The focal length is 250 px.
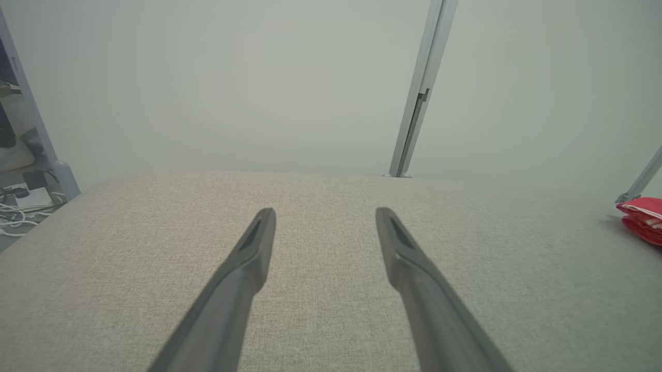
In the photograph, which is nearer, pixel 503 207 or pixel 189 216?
pixel 189 216

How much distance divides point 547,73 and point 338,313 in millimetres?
948

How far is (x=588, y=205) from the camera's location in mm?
508

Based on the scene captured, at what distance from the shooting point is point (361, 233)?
1.071 ft

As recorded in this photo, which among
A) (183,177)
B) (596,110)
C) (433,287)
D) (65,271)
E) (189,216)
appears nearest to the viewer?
(433,287)

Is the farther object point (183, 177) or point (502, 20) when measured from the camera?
point (502, 20)

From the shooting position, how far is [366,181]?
0.466 m

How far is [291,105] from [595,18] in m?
0.904

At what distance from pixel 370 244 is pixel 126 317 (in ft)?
0.815

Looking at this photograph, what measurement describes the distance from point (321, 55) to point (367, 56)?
121 millimetres

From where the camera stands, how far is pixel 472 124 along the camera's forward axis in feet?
2.590

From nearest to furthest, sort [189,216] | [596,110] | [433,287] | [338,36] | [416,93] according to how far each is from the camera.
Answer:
[433,287] < [189,216] < [338,36] < [416,93] < [596,110]

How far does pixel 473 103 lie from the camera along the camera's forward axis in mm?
756

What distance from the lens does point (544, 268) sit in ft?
0.996

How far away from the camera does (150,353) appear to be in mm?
182

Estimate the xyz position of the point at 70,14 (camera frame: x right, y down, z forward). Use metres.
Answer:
(-0.604, -0.419, 0.525)

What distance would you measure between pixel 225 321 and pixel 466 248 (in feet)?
1.069

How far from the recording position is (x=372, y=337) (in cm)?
21.1

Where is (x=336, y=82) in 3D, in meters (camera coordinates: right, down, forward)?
(0.012, -0.310, 0.682)

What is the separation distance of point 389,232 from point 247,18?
2.288 feet

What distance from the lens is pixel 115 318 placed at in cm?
19.9

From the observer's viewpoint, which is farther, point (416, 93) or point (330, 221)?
point (416, 93)

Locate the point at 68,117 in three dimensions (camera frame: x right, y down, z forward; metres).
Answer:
(-0.715, -0.212, 0.638)
